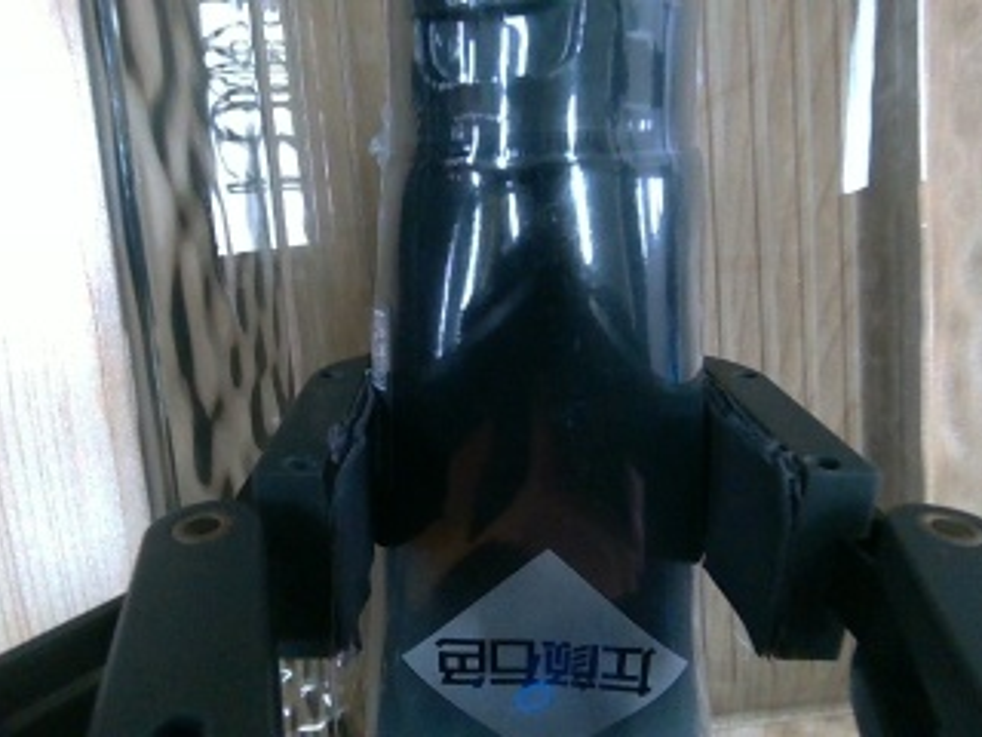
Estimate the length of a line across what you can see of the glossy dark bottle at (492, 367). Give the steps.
Physical size ~ 4.2 cm
Edges: (376, 369), (699, 365)
Apparent size = sqrt((699 - 376)**2 + (369 - 365)**2) = 323 px
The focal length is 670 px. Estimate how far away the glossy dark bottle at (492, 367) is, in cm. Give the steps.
Depth = focal length * physical size / apparent size = 670 * 4.2 / 323 = 8.7 cm
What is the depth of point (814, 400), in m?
0.16
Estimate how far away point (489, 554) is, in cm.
8.4
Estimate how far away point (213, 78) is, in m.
0.14
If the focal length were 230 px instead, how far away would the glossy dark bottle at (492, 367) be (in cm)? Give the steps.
Depth = focal length * physical size / apparent size = 230 * 4.2 / 323 = 3.0 cm
